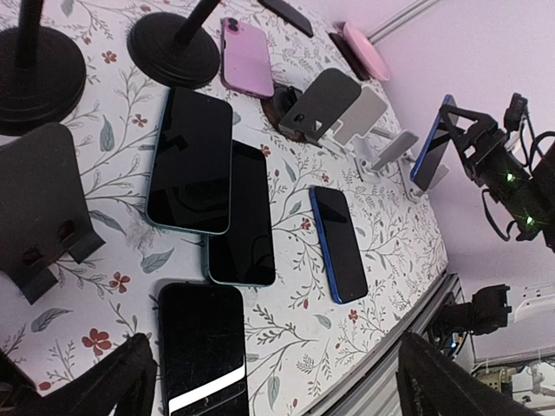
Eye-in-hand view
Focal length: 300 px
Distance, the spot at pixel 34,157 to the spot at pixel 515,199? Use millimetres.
448
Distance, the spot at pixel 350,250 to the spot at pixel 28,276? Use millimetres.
343
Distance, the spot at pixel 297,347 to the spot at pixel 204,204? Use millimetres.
165
